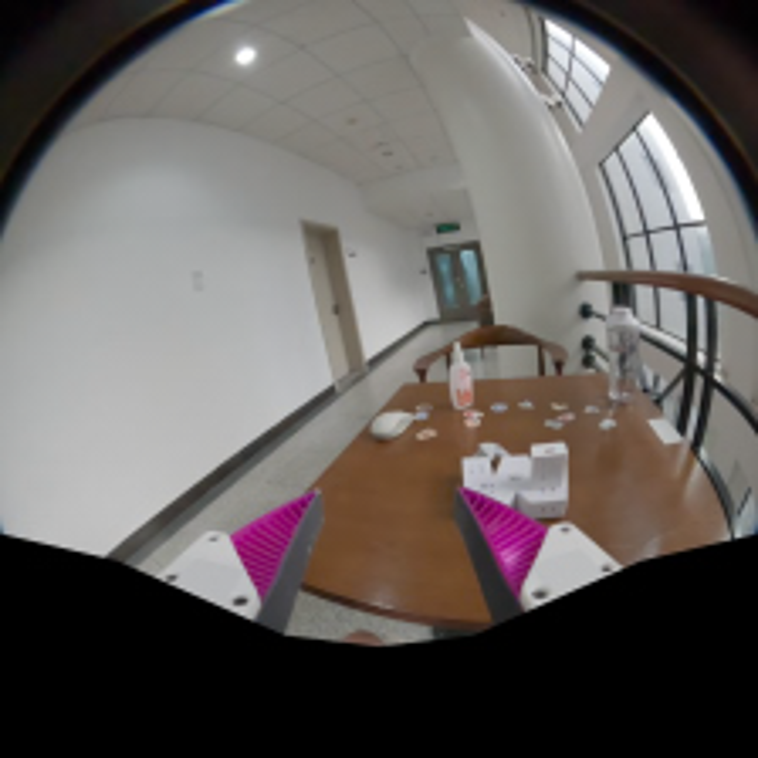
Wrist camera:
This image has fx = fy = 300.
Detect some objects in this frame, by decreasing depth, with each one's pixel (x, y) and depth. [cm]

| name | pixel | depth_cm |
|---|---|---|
| beige door | [319, 275] | 362.2 |
| brown wooden chair | [488, 336] | 127.3 |
| white computer mouse | [387, 424] | 59.6 |
| clear plastic water bottle | [620, 326] | 43.6 |

